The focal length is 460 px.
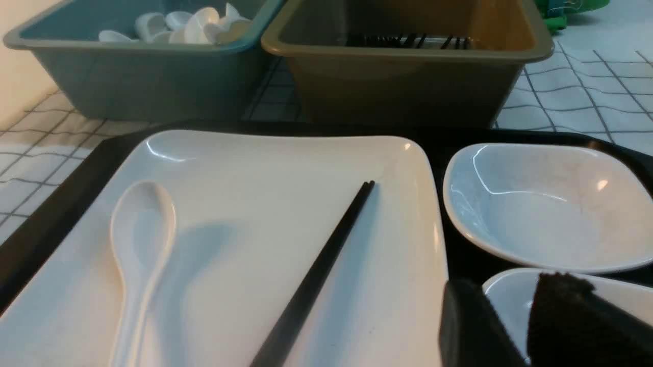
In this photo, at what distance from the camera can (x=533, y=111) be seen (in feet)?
1.518

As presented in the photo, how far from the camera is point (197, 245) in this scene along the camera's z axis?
0.319 m

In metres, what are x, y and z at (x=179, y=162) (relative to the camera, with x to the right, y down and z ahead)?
(-0.129, -0.025, 0.384)

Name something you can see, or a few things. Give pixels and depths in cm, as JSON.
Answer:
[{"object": "white spoon", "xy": [140, 229], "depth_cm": 33.2}]

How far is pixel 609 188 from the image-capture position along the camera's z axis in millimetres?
321

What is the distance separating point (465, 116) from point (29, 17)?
1.472 feet

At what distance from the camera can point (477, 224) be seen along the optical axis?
12.24 inches

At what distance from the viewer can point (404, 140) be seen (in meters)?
0.365

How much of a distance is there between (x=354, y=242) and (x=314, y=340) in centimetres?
7.7

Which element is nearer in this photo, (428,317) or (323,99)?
(428,317)

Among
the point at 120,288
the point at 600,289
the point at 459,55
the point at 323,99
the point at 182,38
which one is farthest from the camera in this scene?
the point at 182,38

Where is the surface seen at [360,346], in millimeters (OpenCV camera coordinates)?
(14, 86, 257)

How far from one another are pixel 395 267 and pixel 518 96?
11.41 inches

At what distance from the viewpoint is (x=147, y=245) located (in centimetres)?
32.0

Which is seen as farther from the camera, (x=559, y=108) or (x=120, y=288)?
(x=559, y=108)

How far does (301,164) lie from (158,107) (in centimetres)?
17.3

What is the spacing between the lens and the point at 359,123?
433 millimetres

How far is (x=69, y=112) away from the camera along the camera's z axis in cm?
48.6
